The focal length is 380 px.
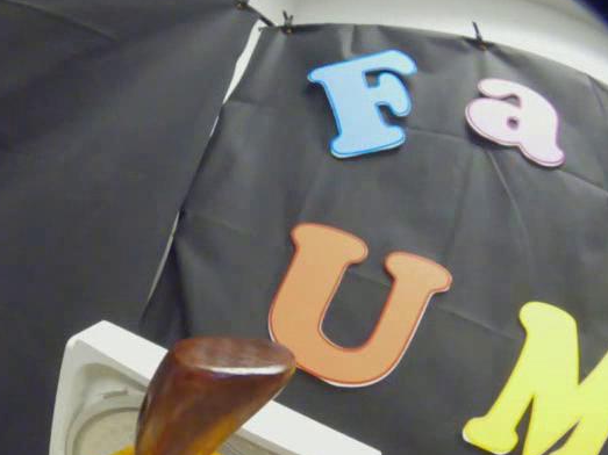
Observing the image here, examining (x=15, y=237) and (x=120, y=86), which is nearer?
(x=15, y=237)

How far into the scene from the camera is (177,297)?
2.420 feet

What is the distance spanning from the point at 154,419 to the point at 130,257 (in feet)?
2.349

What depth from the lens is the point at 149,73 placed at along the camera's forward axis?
0.791 metres

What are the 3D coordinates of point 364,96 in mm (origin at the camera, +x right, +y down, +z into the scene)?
(172, -353, 844)

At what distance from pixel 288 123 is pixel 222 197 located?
273 millimetres

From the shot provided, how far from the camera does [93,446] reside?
0.180 metres

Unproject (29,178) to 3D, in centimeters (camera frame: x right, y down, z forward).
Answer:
(-60.2, -16.2, 68.2)

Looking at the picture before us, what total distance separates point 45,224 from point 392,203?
28.78 inches

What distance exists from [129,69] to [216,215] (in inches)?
19.07

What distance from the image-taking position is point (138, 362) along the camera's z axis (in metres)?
0.170

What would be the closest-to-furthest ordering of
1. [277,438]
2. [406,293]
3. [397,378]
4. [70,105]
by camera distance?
[277,438] → [397,378] → [406,293] → [70,105]

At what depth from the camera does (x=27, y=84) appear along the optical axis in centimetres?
71.1

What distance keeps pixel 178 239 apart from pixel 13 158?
1.577 feet

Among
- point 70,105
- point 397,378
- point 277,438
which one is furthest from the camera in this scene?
point 70,105

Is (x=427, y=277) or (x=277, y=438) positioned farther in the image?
(x=427, y=277)

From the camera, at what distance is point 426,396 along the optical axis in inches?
22.67

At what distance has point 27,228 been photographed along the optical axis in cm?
65.1

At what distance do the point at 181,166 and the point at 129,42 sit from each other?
44.5 cm

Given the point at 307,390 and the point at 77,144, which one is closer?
the point at 307,390

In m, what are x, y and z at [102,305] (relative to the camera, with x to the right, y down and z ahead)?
(-0.401, 0.175, 0.654)

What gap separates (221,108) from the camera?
935mm

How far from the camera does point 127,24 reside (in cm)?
83.7
